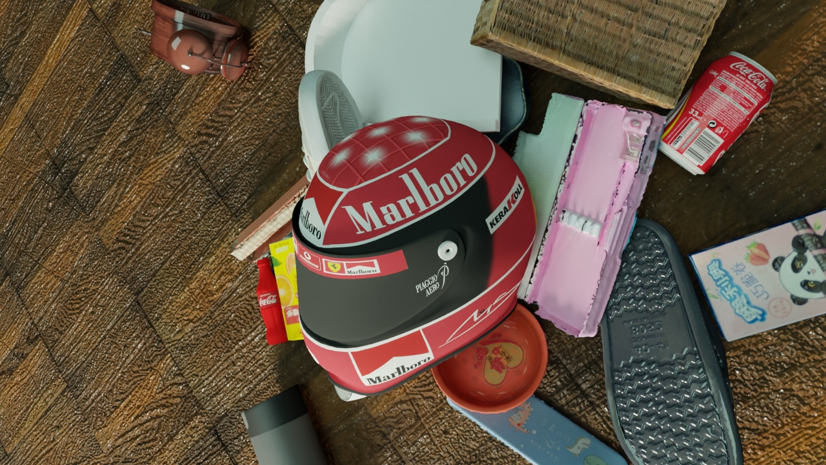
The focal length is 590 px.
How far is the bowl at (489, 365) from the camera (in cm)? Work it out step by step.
Edges: (448, 398), (541, 327)
Real size ≈ 13.2 cm
Size in pixels = √((541 − 448)² + (398 − 327)²) = 117 px
Distance = focal length × real size / size in pixels = 590 × 13.2 / 117 = 66.6 cm
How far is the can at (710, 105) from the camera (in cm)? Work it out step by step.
Edges: (756, 62), (673, 161)
Real size ≈ 12.2 cm
Size in pixels = √((756 − 673)² + (161 − 62)²) = 129 px
Distance = focal length × real size / size in pixels = 590 × 12.2 / 129 = 55.8 cm
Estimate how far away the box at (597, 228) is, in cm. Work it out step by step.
Edges: (611, 104), (542, 318)
Real size ≈ 23.7 cm
Size in pixels = √((611 − 542)² + (318 − 104)²) = 225 px
Distance = focal length × real size / size in pixels = 590 × 23.7 / 225 = 62.1 cm
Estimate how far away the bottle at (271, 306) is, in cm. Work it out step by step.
Edges: (260, 259), (277, 344)
Real size ≈ 12.1 cm
Size in pixels = √((277 − 260)² + (344 − 259)²) = 87 px
Distance = focal length × real size / size in pixels = 590 × 12.1 / 87 = 82.1 cm
